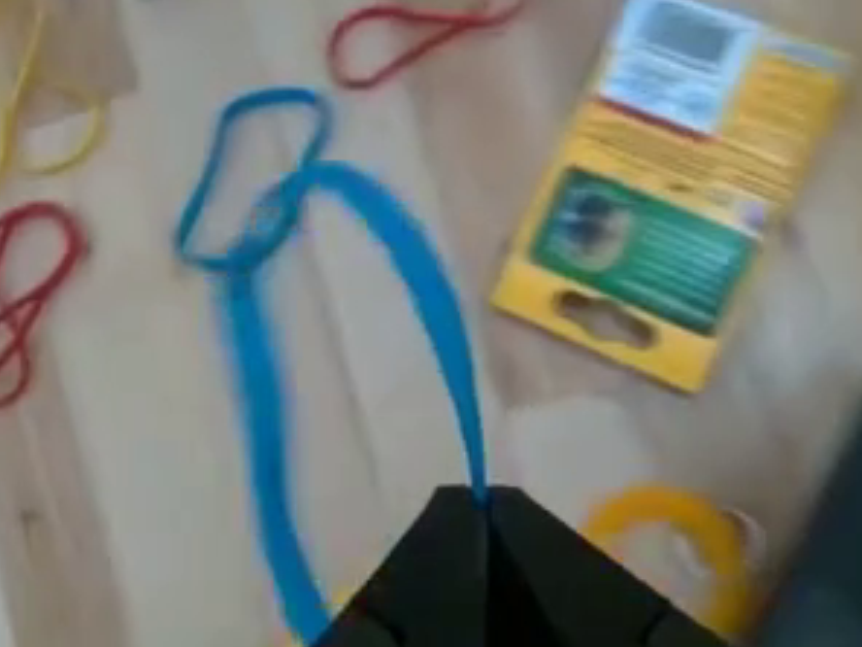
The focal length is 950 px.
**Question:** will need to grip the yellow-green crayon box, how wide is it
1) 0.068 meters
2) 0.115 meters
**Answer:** 1)

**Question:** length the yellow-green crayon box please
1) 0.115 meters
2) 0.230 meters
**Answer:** 1)

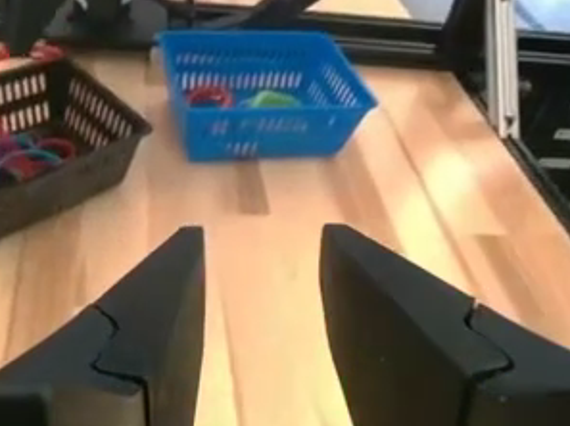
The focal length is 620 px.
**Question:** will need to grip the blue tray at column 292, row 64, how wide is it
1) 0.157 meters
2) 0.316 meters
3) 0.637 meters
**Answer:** 1)

